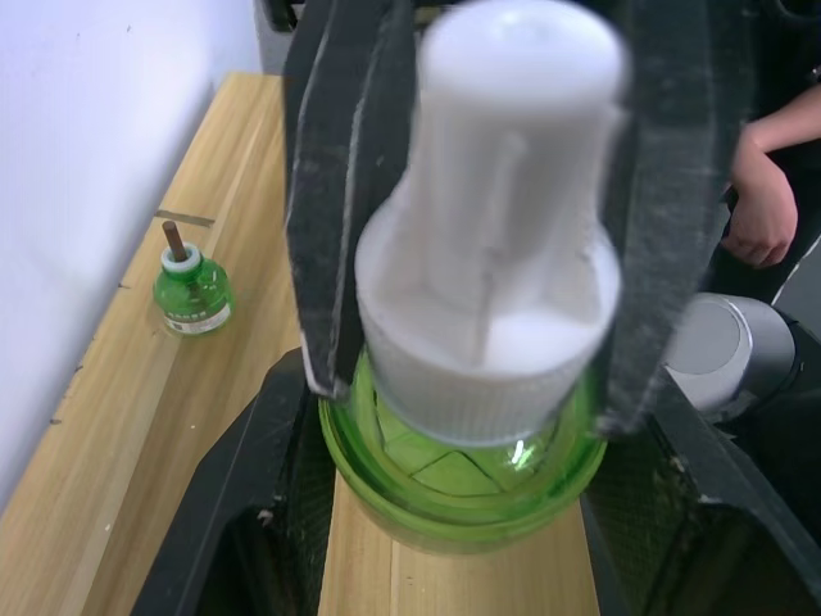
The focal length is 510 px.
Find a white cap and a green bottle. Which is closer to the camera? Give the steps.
White cap: at (522, 311), depth ≈ 5.4 cm
Green bottle: at (193, 291), depth ≈ 30.3 cm
Depths: 5.4 < 30.3
Answer: white cap
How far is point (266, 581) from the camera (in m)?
0.06
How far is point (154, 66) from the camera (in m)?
0.40
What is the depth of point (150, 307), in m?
0.33
